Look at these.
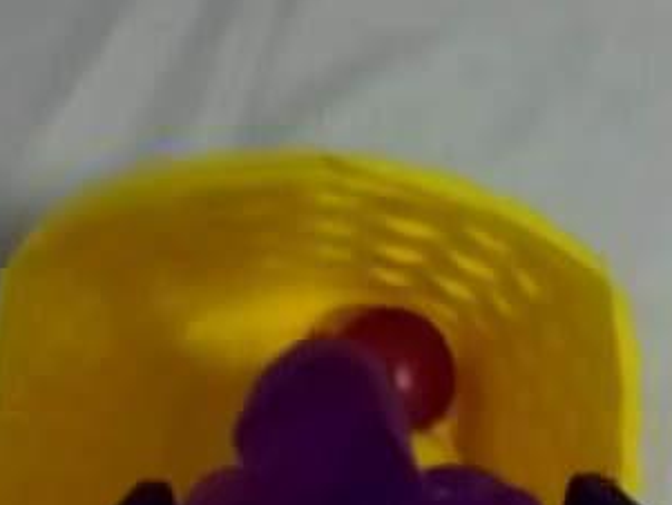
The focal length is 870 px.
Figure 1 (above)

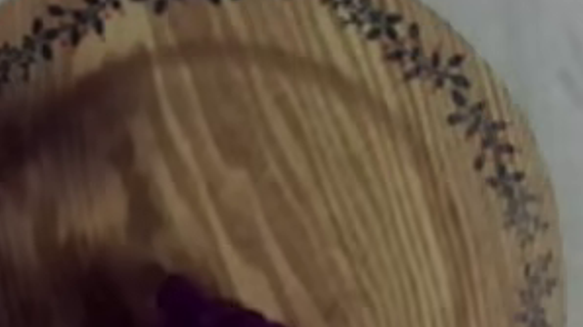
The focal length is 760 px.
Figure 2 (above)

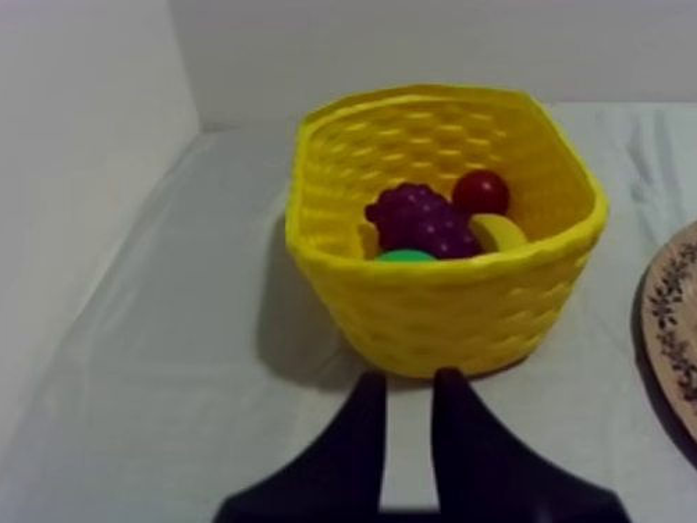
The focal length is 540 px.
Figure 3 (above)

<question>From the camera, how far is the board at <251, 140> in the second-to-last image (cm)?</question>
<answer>36.3 cm, roughly.</answer>
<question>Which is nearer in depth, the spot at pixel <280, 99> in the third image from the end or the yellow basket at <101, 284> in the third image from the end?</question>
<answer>The yellow basket at <101, 284> in the third image from the end is closer.</answer>
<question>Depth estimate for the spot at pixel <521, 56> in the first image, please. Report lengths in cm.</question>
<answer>Looks like 39.9 cm.</answer>
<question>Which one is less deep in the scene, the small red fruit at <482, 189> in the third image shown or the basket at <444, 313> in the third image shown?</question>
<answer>That would be the basket.</answer>
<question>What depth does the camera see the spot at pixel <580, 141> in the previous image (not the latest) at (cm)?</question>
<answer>It's about 39.1 cm away.</answer>
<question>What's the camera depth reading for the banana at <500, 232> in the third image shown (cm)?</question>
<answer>About 40.2 cm.</answer>
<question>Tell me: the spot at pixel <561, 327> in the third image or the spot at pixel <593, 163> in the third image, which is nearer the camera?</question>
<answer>The spot at pixel <561, 327> in the third image, it seems.</answer>
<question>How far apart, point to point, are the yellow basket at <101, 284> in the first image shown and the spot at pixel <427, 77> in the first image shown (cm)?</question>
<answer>Roughly 18.7 cm in a straight line.</answer>
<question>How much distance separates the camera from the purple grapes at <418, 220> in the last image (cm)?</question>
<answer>Roughly 37.9 cm from the viewpoint.</answer>
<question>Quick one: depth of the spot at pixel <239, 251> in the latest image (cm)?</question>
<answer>50.8 cm or so.</answer>
